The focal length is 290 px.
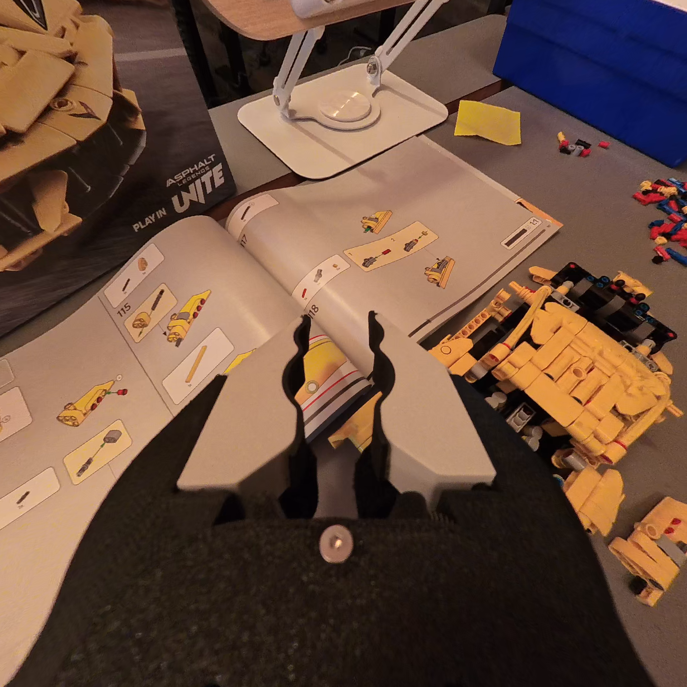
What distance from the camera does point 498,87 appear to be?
0.405 metres

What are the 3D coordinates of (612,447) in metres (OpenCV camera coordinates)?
(0.123, 0.047, 0.132)

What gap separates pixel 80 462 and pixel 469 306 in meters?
0.295

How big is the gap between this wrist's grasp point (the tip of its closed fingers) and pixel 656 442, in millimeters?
234

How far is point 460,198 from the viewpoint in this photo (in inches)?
11.67

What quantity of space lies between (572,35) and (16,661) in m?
0.680

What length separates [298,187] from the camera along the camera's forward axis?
0.907ft

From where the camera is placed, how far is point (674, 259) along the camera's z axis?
0.269 metres

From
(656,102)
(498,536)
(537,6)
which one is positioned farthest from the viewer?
(537,6)

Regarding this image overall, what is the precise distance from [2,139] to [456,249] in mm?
312

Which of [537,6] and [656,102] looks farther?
[537,6]

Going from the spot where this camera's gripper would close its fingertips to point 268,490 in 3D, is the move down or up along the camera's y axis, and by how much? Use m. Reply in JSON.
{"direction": "down", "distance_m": 0.049}

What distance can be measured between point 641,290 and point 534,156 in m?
0.210

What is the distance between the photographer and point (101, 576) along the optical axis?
49 millimetres

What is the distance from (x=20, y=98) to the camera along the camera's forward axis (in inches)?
6.13

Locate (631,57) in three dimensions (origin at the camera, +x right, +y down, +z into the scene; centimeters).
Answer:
(30.2, -30.0, 30.2)

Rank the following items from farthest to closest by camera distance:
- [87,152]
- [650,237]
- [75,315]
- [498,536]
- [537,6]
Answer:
[537,6], [650,237], [75,315], [87,152], [498,536]

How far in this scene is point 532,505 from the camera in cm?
5.9

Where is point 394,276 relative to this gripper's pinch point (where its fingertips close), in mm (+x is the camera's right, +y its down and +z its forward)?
(40, -39, 75)

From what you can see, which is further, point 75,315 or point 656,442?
point 75,315

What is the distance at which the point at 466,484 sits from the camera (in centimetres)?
6.3

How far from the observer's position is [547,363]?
14.7 centimetres

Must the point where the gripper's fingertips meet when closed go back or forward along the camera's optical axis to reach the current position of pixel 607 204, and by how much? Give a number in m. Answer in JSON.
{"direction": "forward", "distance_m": 0.147}

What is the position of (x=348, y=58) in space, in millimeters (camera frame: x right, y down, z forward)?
(30, -1664, 1685)

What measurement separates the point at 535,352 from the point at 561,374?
0.63 inches

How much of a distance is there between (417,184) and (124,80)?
9.74 inches

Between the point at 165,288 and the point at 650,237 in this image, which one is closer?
the point at 165,288
